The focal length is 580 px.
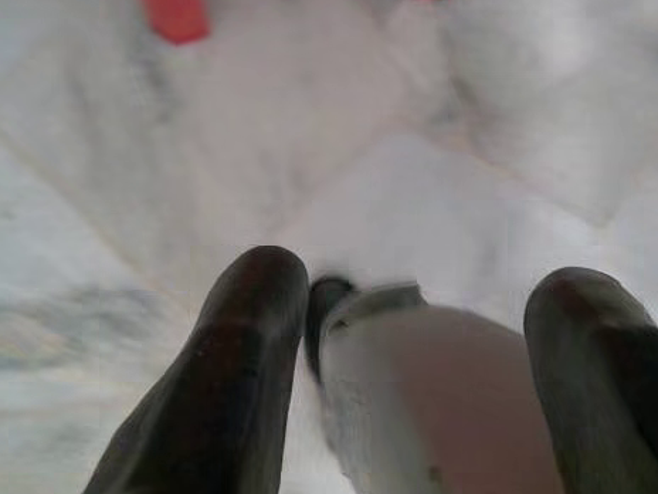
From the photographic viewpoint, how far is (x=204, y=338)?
7.2 centimetres

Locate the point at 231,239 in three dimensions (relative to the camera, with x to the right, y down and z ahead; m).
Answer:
(-0.103, -0.008, 0.631)

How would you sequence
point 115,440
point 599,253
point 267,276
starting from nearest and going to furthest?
point 115,440
point 267,276
point 599,253

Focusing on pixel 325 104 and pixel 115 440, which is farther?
pixel 325 104

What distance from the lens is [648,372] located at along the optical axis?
0.217 feet

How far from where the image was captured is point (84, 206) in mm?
636

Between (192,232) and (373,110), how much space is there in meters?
0.23

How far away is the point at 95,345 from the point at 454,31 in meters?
0.51

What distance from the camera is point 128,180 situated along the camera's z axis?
2.085 feet

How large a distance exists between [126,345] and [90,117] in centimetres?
24.5

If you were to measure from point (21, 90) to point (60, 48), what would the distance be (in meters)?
0.06

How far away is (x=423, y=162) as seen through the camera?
2.071ft

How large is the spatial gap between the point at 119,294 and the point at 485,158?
420mm

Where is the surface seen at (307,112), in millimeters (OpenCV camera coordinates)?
(-23, -144, 634)

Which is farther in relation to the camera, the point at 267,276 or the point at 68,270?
the point at 68,270

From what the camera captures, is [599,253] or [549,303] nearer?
[549,303]

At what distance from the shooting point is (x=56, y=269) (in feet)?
2.08

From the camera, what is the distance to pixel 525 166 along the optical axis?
0.63 m

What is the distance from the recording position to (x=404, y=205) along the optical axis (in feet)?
2.07

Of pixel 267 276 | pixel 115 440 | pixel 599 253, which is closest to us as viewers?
pixel 115 440

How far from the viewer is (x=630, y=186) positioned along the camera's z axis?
0.63 metres

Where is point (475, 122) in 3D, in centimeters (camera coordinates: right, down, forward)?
(16.1, -13.6, 63.1)

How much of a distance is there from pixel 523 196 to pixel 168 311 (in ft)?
1.33
